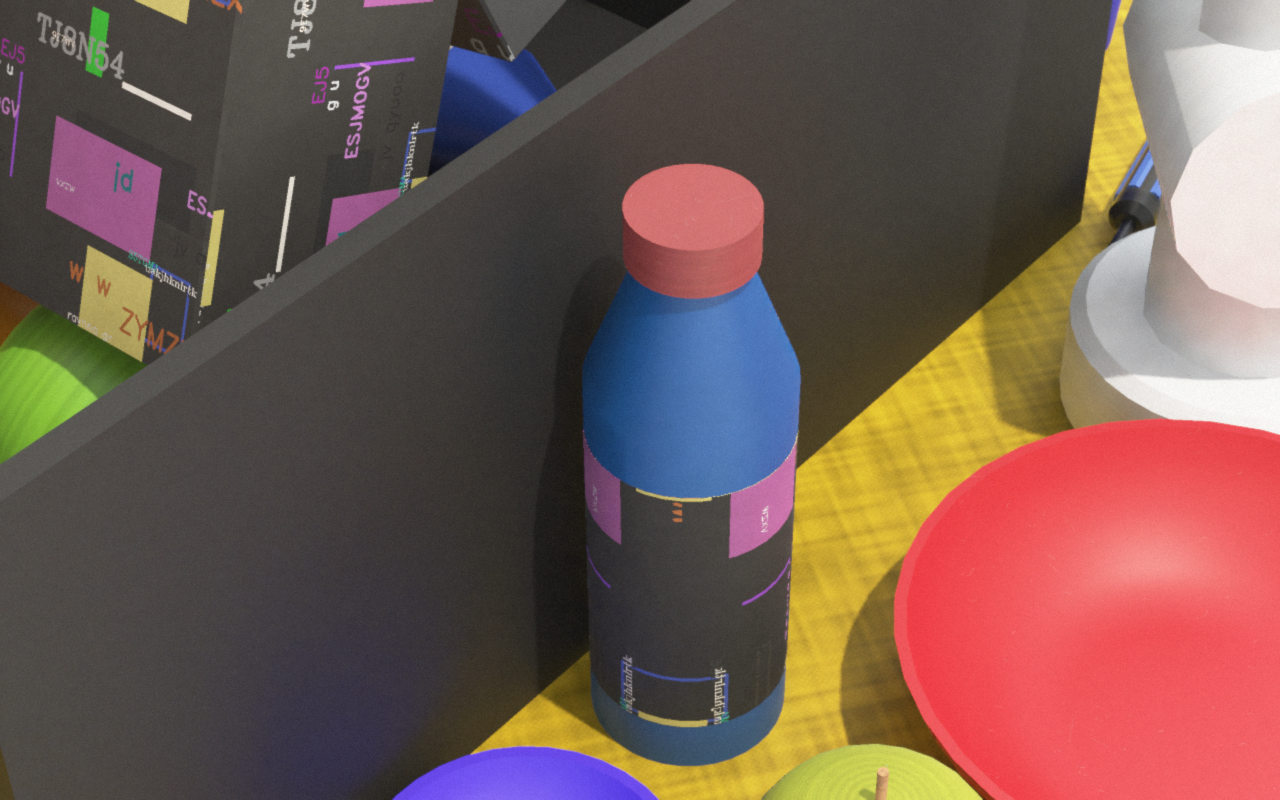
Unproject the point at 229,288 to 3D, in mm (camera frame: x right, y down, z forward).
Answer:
(-86, -23, 520)

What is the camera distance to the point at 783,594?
0.591m

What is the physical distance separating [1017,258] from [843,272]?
10.6 cm

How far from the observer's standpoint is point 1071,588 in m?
0.644

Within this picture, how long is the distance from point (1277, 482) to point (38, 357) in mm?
316

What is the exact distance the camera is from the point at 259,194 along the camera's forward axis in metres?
0.516

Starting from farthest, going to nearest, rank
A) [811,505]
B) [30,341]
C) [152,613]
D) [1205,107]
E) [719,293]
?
[811,505] > [1205,107] > [30,341] > [719,293] > [152,613]

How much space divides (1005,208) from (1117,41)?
0.494 ft

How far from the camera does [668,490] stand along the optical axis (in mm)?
549

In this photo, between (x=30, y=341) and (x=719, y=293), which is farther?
(x=30, y=341)

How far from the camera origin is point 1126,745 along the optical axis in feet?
2.003

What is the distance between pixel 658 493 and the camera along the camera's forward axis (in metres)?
0.550

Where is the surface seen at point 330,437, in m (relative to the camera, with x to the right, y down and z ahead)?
(-0.064, 0.008, 0.509)

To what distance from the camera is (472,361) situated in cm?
53.8

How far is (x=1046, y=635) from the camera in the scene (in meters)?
0.636

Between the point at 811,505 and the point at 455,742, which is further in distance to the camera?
the point at 811,505

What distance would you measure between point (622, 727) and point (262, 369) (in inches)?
6.72

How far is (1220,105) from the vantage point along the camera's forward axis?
0.599 m

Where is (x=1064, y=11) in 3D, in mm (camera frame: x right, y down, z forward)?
(119, -109, 695)

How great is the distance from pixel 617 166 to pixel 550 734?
15.3cm

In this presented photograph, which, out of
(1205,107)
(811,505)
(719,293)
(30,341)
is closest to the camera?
(719,293)

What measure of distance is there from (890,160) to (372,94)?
17.3 centimetres

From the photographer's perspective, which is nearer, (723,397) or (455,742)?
(723,397)
